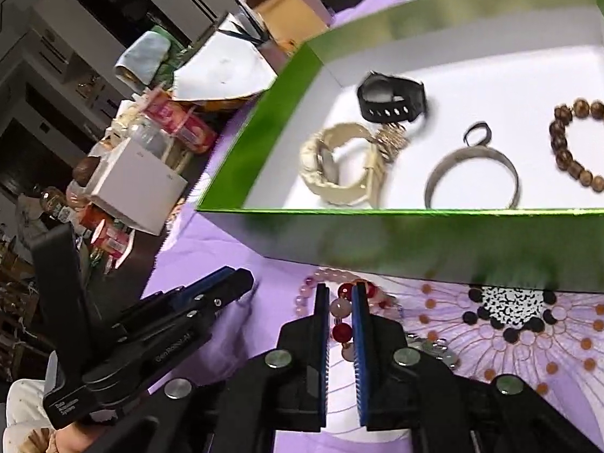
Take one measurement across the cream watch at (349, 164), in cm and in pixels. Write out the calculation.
Real size ≈ 6.2 cm
Edges: (299, 163), (386, 166)
Size in pixels = sqrt((386 - 299)^2 + (166 - 163)^2) = 87 px
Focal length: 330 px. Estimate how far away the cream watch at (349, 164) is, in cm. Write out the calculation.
Depth = focal length * real size / size in pixels = 330 * 6.2 / 87 = 23.5 cm
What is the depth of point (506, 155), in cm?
19.2
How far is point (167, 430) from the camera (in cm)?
4.8
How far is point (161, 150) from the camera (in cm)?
55.3
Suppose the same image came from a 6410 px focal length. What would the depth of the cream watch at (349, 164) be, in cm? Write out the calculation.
Depth = focal length * real size / size in pixels = 6410 * 6.2 / 87 = 456.8 cm
